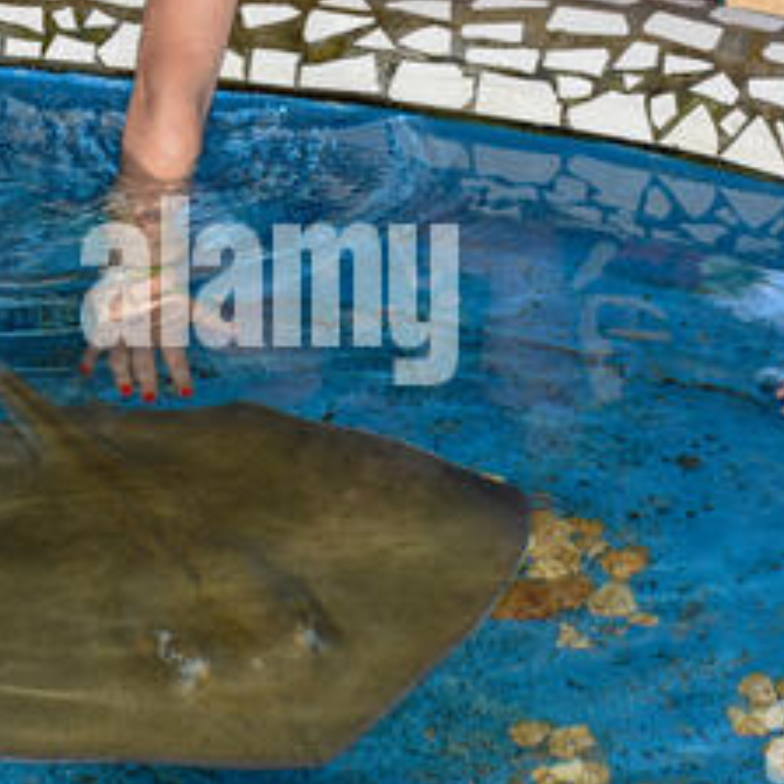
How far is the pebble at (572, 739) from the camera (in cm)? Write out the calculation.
Endpoints: (547, 745), (596, 740)
Actual size ≈ 6.8 cm
Size in pixels = √((596 − 547)² + (745 − 740)²) = 49 px
Focal length ≈ 1430 px
Depth = focal length × actual size ÷ size in pixels = 1430 × 6.8 ÷ 49 = 198.4 cm
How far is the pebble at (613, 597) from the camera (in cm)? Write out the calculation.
Endpoints: (587, 604), (637, 604)
Actual size ≈ 7.7 cm
Size in pixels = 637 − 587 = 50 px
Depth = focal length × actual size ÷ size in pixels = 1430 × 7.7 ÷ 50 = 220.2 cm
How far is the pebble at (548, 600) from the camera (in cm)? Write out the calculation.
Endpoints: (499, 602), (591, 594)
Actual size ≈ 14.0 cm
Size in pixels = √((591 − 499)² + (602 − 594)²) = 92 px
Depth = focal length × actual size ÷ size in pixels = 1430 × 14.0 ÷ 92 = 217.6 cm
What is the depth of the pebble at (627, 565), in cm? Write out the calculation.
Endpoints: (599, 561), (648, 561)
Actual size ≈ 7.9 cm
Size in pixels = 648 − 599 = 49 px
Depth = focal length × actual size ÷ size in pixels = 1430 × 7.9 ÷ 49 = 230.6 cm
